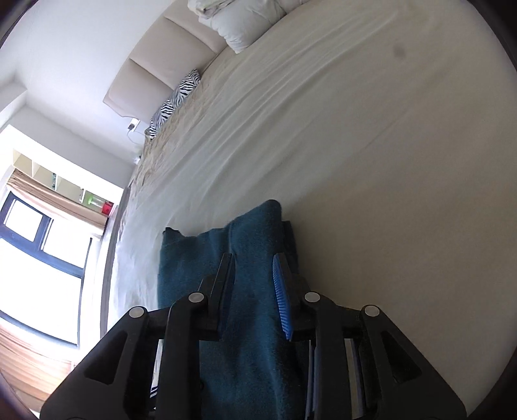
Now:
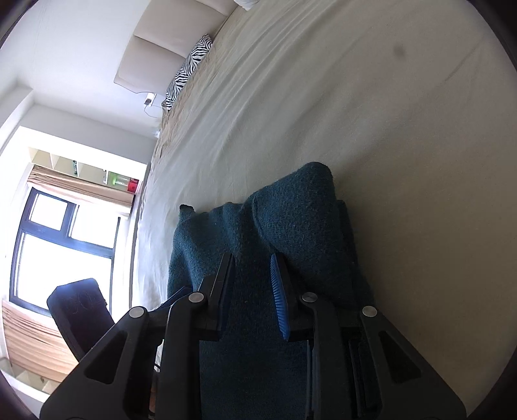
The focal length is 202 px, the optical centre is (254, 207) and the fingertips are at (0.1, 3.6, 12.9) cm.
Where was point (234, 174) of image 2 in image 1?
[222, 208]
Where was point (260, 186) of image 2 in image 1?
[236, 216]
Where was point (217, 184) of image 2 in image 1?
[206, 214]
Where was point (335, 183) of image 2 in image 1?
[284, 218]
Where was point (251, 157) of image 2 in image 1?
[236, 194]
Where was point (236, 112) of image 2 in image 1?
[224, 158]
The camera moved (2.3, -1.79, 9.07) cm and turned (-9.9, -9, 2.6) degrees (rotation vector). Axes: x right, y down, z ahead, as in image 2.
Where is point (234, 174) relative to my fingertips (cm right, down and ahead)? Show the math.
Same point in image 1: (222, 208)
Lens distortion: small
Without the rotation = (222, 208) rotated by (9.9, 9, -2.6) degrees = (253, 174)
Disparity in x = 253 − 234 = 19 px
Pixels from centre = 253 − 254 = -1 px
Depth = (focal length × move right − pixels from centre × move ahead) ÷ disparity = (202 × 2.3 − (-1) × 9.07) ÷ 19 = (464.6 − (-9.07)) ÷ 19 = 473.67 ÷ 19 = 24.9 cm
Right of the camera = (x − centre x) × depth ÷ focal length = (234 − 254) × 24.9 ÷ 202 = -2.5 cm
Down from the camera = (y − centre y) × depth ÷ focal length = (174 − 207) × 24.9 ÷ 202 = -4.1 cm
Offset = (right, down, depth) − fingertips = (-2.5, -4.1, 24.9) − (0.1, 3.6, 12.9) = (-2.6, -7.7, 12.0) cm
Between the fingers? no
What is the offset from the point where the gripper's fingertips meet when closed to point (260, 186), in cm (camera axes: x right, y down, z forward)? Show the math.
Same point in image 1: (236, 216)
Lens distortion: small
Without the rotation = (236, 216) rotated by (9.9, 9, -2.6) degrees = (267, 181)
Disparity in x = 267 − 260 = 7 px, too small to triangulate
Depth ≈ 20.1 cm
Right of the camera = (x − centre x) × depth ÷ focal length = (260 − 254) × 20.1 ÷ 202 = 0.6 cm
Down from the camera = (y − centre y) × depth ÷ focal length = (186 − 207) × 20.1 ÷ 202 = -2.1 cm
Offset = (right, down, depth) − fingertips = (0.6, -2.1, 20.1) − (0.1, 3.6, 12.9) = (0.5, -5.7, 7.2) cm
Between the fingers? no
